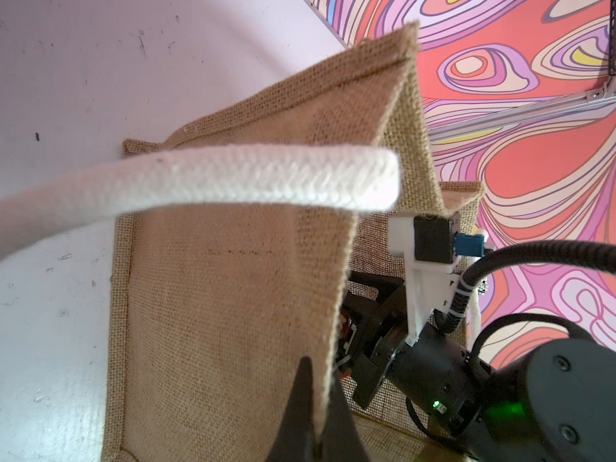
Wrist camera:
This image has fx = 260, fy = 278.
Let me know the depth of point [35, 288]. I'd estimate 18.4 cm.
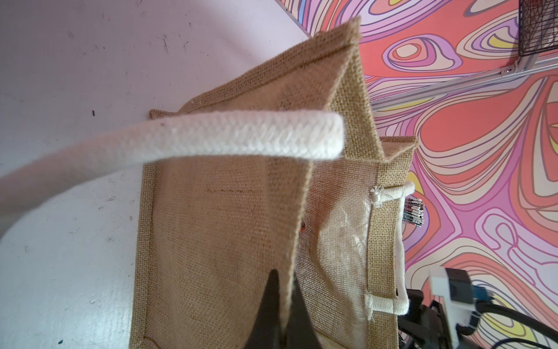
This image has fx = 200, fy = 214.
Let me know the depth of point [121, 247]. I'd estimate 20.7 cm.
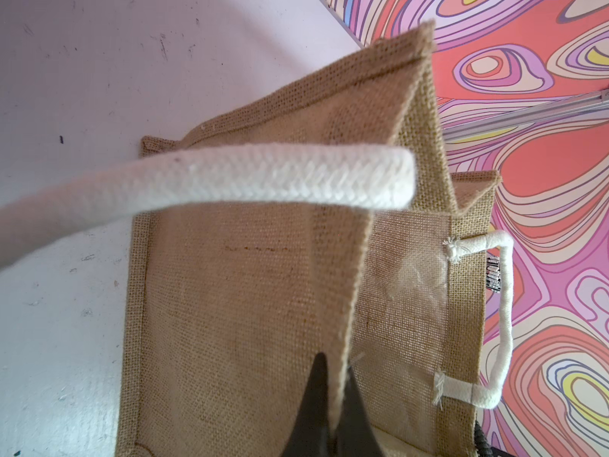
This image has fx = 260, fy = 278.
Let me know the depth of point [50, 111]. I'd estimate 19.8 cm.
